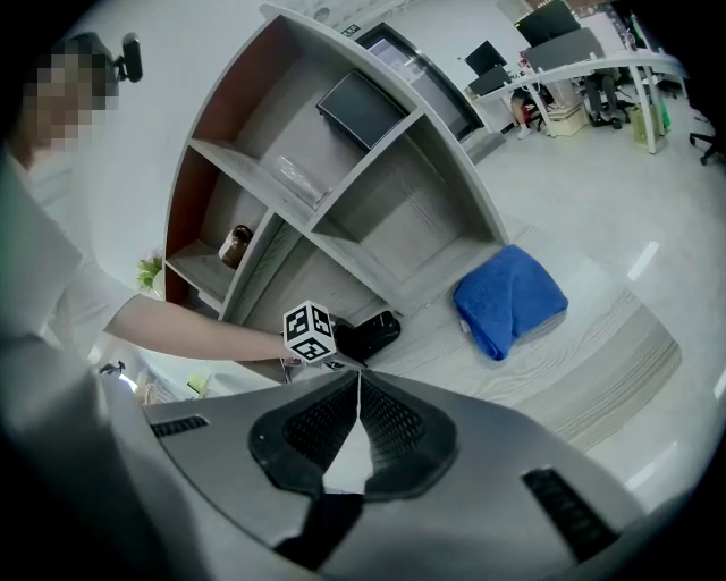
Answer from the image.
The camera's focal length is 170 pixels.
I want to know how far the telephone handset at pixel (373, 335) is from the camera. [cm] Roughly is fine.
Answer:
It's 34cm away.
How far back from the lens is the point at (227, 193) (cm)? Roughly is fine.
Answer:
Roughly 33cm.
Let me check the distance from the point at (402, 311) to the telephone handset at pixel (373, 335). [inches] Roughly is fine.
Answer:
Roughly 3in in a straight line.
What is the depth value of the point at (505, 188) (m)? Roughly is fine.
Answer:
About 0.29m from the camera.
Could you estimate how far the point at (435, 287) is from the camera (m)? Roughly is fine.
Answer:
The depth is 0.36m.
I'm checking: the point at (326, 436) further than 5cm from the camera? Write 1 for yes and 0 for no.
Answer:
1
